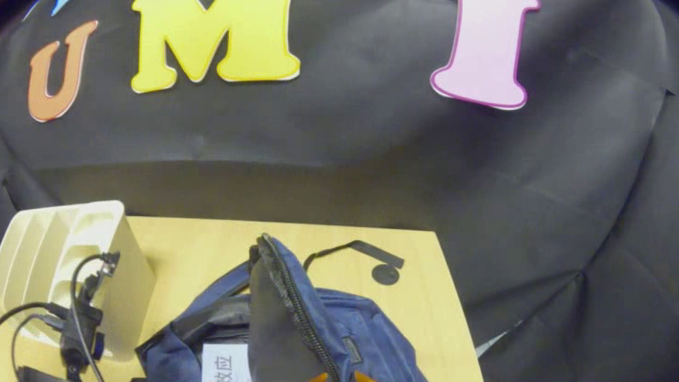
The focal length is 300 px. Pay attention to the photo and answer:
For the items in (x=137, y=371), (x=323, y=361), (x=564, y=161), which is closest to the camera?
(x=323, y=361)

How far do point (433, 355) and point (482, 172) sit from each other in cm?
40.5

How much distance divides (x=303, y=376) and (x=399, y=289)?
0.46 meters

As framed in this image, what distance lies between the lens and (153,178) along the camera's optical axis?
601 mm

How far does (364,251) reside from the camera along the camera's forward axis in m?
0.62

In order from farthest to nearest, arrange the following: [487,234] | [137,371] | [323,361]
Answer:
[487,234], [137,371], [323,361]

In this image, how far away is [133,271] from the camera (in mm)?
425

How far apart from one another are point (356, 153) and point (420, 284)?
12.34 inches

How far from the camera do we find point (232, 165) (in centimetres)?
57.6

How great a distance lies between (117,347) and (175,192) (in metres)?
0.41

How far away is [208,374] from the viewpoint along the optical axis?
1.091 ft

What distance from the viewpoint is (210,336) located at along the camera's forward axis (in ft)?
1.27

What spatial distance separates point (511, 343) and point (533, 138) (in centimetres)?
74.0

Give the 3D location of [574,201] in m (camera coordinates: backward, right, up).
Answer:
(-0.520, 0.507, 0.016)

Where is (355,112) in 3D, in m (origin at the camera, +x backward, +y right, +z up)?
(-0.514, 0.027, 0.158)

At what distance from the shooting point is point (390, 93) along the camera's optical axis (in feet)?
1.60

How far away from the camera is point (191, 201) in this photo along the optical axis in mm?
646

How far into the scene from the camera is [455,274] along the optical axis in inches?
28.22

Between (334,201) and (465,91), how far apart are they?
1.198 ft

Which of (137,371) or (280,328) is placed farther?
(137,371)

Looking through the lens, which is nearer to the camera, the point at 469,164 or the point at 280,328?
the point at 280,328

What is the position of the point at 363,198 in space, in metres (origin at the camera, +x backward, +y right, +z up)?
(-0.634, 0.050, -0.016)

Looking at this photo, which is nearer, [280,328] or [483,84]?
[280,328]
